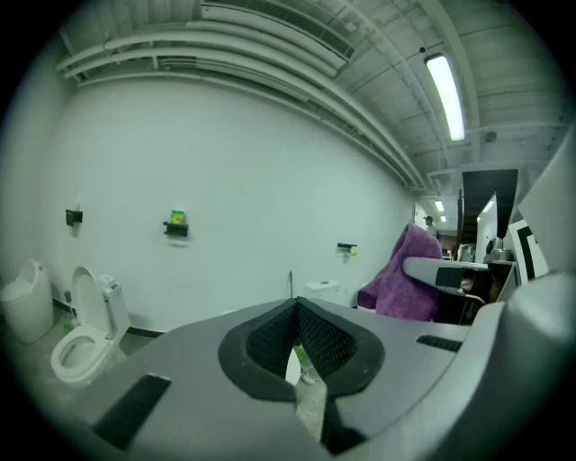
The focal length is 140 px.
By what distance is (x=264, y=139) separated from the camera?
118.4 centimetres

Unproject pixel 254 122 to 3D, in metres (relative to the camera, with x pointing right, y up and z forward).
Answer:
(-0.378, 1.057, 1.121)

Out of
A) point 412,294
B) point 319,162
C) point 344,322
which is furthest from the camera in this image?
point 319,162

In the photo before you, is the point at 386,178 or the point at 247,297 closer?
the point at 247,297

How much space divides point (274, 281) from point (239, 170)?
111.0cm

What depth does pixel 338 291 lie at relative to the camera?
1.28 meters

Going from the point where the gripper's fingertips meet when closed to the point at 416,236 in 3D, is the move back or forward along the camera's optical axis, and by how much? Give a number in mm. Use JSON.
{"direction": "forward", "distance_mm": 34}

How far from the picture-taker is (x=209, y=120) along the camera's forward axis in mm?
926

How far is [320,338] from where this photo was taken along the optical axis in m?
0.07

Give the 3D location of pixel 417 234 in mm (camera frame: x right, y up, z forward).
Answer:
(165, -7, 144)

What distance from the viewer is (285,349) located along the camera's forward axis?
8.2 cm

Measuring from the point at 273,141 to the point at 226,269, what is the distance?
1.30 metres

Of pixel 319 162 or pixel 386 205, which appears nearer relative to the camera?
pixel 319 162

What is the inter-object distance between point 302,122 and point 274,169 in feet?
2.49

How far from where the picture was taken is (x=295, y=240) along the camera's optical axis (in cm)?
141.2

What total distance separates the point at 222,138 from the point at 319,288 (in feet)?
5.24

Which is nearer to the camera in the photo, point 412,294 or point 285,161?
point 412,294

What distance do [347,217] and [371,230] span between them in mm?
644

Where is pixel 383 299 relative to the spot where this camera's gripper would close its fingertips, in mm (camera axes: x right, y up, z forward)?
(111, -38, 37)

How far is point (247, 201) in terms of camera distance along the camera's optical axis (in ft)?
3.82

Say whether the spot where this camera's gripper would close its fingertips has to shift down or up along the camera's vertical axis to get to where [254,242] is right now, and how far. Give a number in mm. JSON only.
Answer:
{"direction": "down", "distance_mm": 65}

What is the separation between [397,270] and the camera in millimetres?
149

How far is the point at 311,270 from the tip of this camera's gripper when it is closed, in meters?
1.50

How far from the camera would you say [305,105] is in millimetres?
1284

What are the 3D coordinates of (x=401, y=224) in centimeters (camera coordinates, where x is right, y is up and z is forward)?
(260.2, 11.9, 274.2)

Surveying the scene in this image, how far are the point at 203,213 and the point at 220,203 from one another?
6.33 inches

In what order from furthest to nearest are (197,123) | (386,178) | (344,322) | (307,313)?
(386,178), (197,123), (307,313), (344,322)
